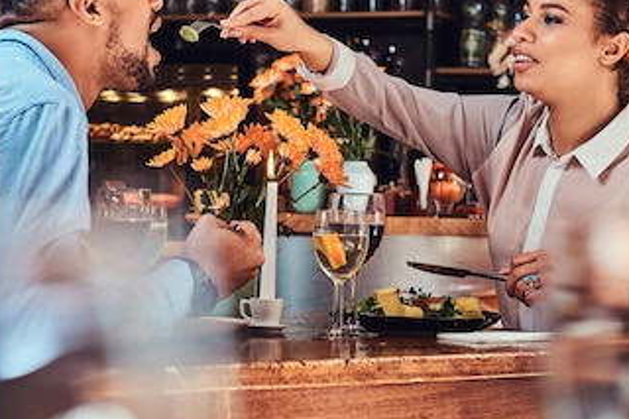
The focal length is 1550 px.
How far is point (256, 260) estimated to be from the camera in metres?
2.14

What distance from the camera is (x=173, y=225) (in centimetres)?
397

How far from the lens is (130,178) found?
5993 millimetres

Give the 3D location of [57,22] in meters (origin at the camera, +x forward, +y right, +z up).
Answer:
(2.59, -0.43, 0.31)

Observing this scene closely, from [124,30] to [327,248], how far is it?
2.34ft

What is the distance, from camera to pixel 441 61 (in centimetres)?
604

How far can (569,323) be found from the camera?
0.54m

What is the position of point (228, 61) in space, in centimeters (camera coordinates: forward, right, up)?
(619, -34, 59)

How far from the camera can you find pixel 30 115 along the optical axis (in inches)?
83.2

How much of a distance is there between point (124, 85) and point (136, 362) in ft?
6.91

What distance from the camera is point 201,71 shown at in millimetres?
6165

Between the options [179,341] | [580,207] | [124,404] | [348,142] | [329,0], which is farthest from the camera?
[329,0]

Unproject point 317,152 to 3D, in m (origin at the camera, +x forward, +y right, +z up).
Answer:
(2.38, 0.00, 0.09)

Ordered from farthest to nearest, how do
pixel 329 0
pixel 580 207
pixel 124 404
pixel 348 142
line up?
pixel 329 0
pixel 348 142
pixel 580 207
pixel 124 404

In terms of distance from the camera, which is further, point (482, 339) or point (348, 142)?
point (348, 142)

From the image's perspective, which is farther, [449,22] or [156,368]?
[449,22]

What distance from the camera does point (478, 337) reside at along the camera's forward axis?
83.7 inches

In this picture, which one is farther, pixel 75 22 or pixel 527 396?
pixel 75 22

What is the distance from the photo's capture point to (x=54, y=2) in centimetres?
258

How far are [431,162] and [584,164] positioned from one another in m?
1.99

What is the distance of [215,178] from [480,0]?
3755mm

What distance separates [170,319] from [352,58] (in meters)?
1.09

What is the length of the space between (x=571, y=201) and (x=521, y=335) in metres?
0.50
